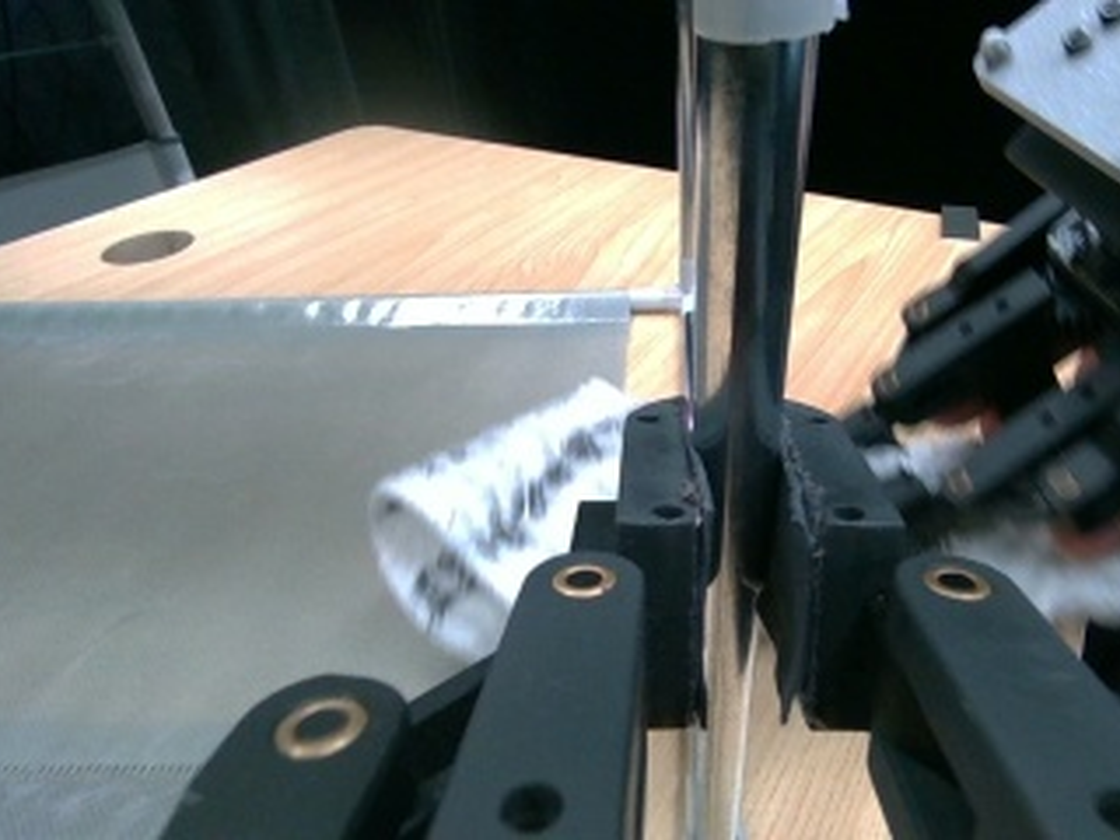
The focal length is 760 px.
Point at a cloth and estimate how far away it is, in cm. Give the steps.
Position in the image: (474, 516)
Edge pixels: (403, 607), (573, 393)
Apparent size = sqrt((573 - 403)**2 + (607 - 393)**2) = 273 px
Actual size ~ 7.4 cm
Depth = focal length * actual size / apparent size = 760 * 7.4 / 273 = 20.6 cm
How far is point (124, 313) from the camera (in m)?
0.382
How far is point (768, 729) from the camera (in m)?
0.191
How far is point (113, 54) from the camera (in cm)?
145.1
